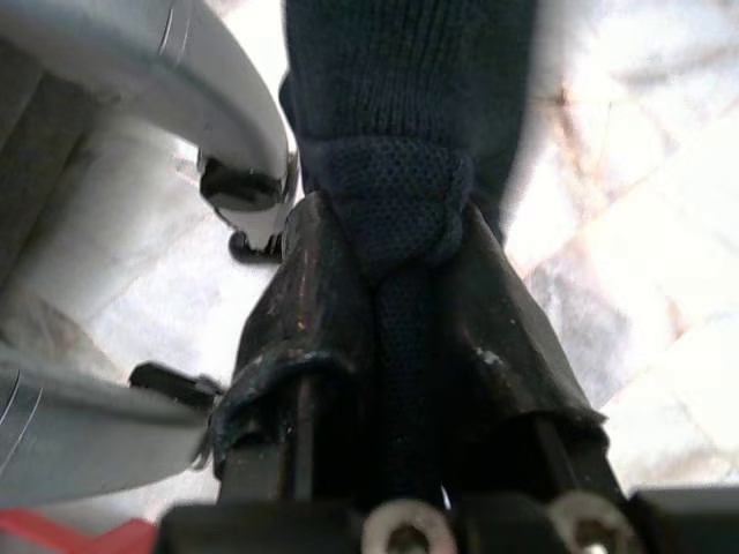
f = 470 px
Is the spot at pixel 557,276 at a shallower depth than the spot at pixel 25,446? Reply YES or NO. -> NO
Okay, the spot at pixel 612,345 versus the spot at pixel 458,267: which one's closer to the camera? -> The spot at pixel 458,267
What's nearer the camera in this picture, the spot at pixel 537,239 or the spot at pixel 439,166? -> The spot at pixel 439,166
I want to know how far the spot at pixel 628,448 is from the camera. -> 27.8 in
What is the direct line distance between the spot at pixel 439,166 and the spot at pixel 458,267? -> 0.6 in
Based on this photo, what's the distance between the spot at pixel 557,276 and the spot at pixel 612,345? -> 5.4 in
